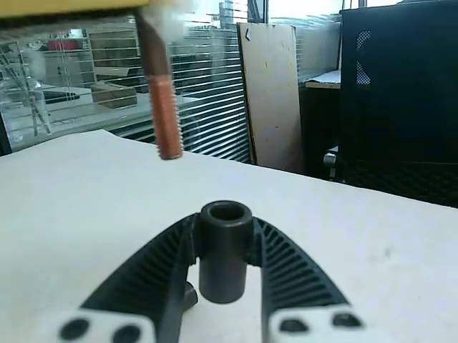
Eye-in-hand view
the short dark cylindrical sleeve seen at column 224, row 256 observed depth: 119mm.
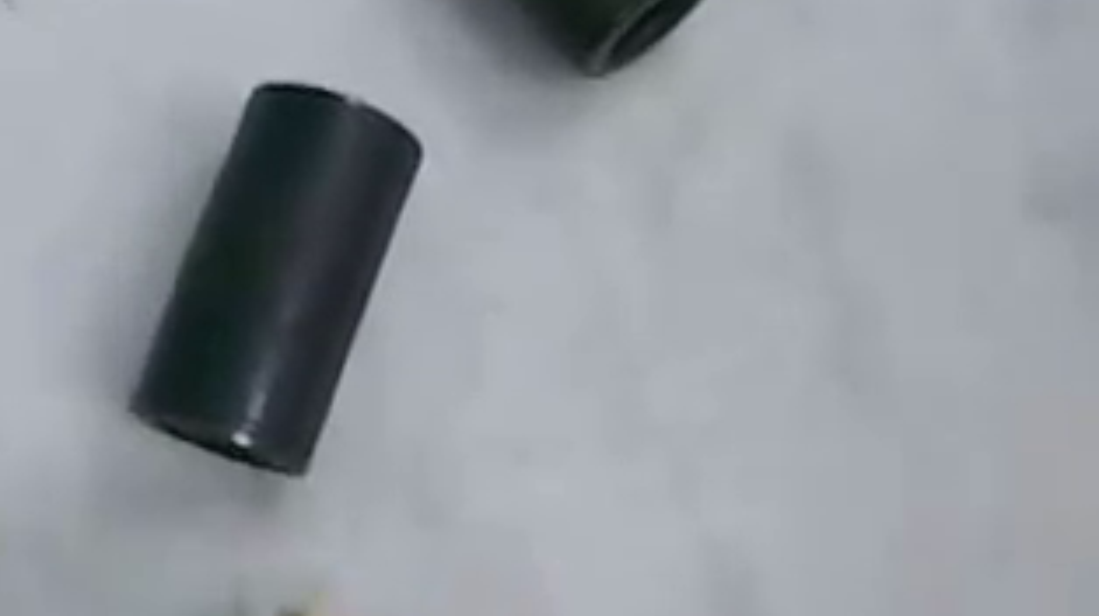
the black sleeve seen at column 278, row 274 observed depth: 144mm.
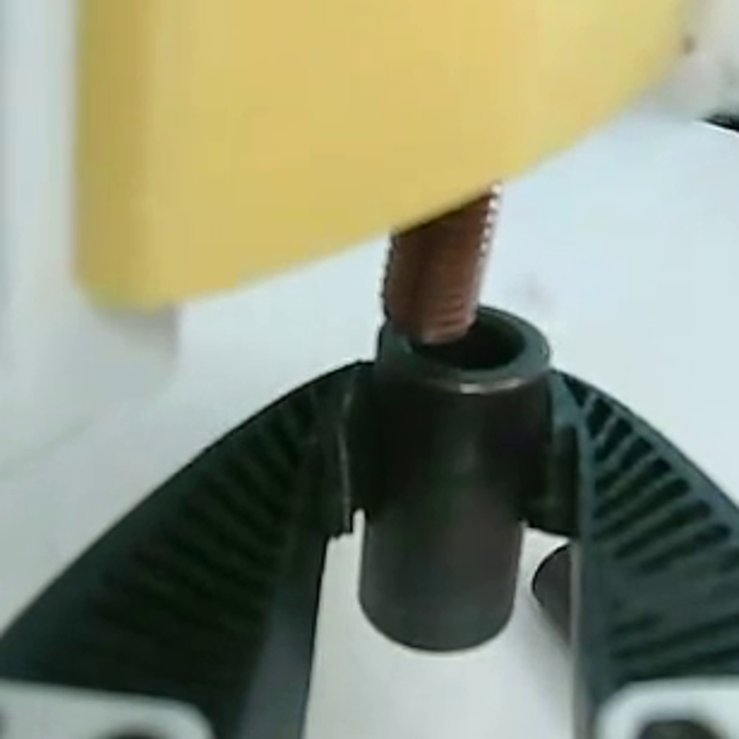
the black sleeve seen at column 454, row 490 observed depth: 117mm.
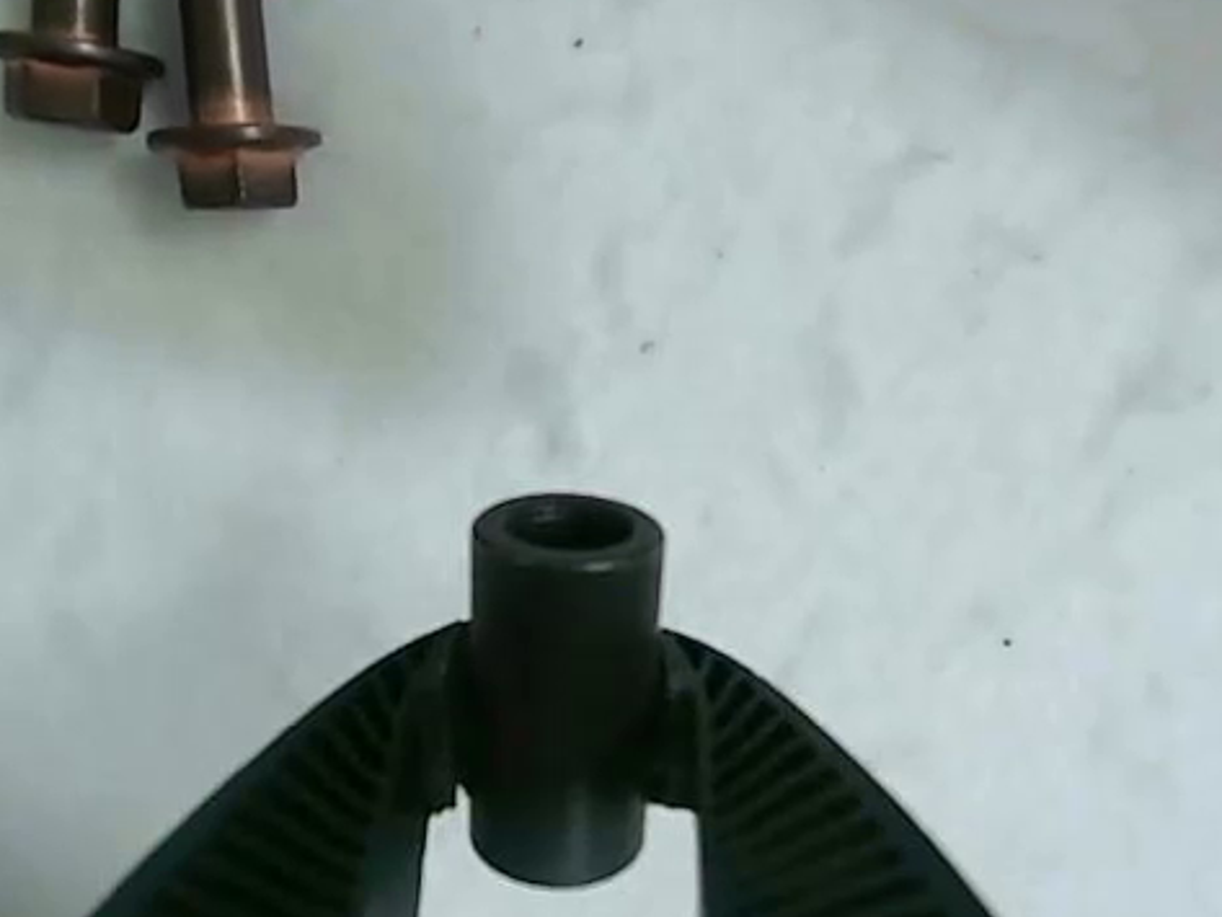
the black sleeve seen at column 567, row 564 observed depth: 112mm.
